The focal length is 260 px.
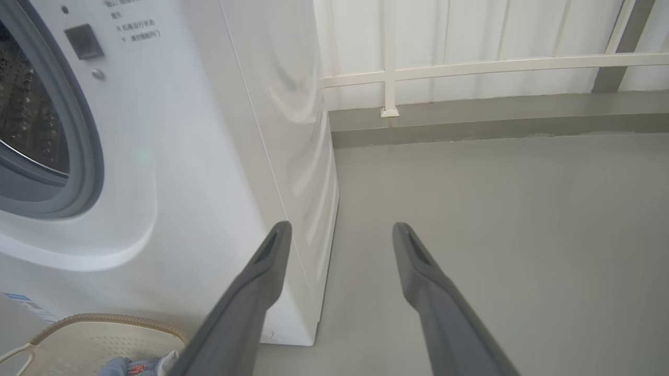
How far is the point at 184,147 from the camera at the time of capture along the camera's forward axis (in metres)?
0.203

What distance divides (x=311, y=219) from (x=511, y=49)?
1.016 m

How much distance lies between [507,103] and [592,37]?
343mm

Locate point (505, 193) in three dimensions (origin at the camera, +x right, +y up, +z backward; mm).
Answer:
(472, 42, -693)

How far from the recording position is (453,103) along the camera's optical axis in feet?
3.589

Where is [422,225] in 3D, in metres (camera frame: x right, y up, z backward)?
(0.221, -0.042, -0.637)

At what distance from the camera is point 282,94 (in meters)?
0.304

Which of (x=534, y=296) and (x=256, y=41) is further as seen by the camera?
(x=534, y=296)

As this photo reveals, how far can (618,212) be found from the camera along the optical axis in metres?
0.583

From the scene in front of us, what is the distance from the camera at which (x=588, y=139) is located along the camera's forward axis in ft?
2.793

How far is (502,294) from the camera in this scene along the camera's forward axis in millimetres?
470

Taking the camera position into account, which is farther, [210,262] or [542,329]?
[542,329]

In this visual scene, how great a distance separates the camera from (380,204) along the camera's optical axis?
0.724 meters

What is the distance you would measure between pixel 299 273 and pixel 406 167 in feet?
2.050

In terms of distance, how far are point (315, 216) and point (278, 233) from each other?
36.6 cm

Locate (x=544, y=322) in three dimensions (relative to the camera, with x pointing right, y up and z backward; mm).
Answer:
(359, -193, -421)

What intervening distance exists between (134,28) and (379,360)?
0.486 metres

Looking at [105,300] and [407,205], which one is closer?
[105,300]

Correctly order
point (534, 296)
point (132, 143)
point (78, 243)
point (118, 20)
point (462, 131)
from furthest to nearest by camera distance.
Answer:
1. point (462, 131)
2. point (534, 296)
3. point (78, 243)
4. point (132, 143)
5. point (118, 20)

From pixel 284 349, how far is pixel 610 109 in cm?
130.1

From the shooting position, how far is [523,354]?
389 millimetres

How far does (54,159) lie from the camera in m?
0.281

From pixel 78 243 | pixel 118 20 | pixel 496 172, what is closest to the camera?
pixel 118 20
